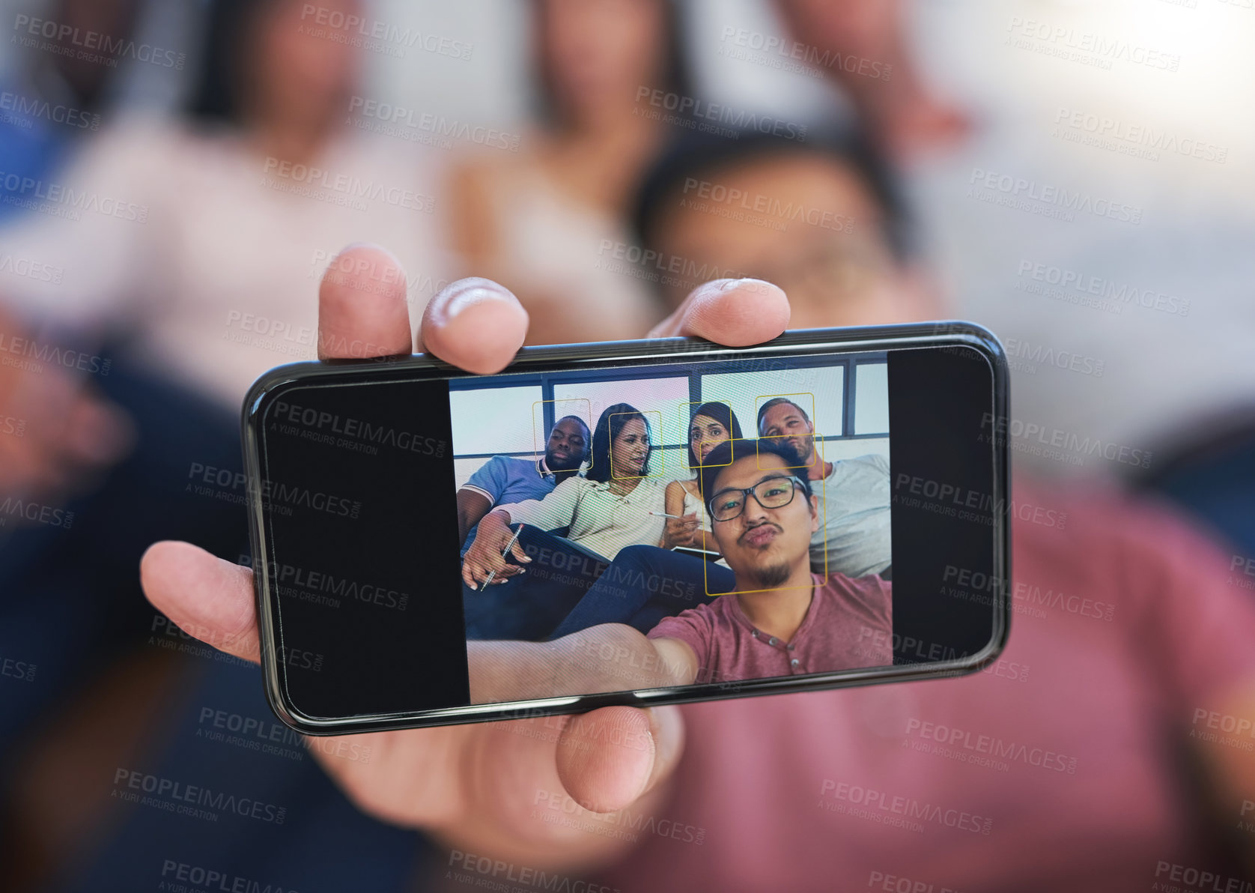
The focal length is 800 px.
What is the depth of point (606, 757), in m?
0.15
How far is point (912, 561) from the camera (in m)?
0.16
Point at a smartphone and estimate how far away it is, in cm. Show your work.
Position in the image: (582, 542)
Endpoints: (250, 560), (1003, 491)
Apparent span = sqrt((1003 - 250)^2 + (560 - 491)^2) = 756 px
Actual span ≈ 14.3 cm
Distance = focal length * actual span / apparent span = 800 * 14.3 / 756 = 15.1 cm
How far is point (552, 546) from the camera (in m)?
0.15
